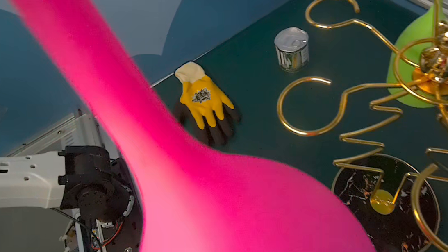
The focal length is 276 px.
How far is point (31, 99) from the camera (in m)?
0.64
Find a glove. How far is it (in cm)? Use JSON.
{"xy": [204, 97], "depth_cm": 61.7}
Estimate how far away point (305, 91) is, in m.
0.60
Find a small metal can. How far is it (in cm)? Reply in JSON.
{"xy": [291, 49], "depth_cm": 60.4}
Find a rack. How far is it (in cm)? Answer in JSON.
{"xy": [438, 69], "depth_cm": 21.0}
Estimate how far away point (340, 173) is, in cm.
46.9
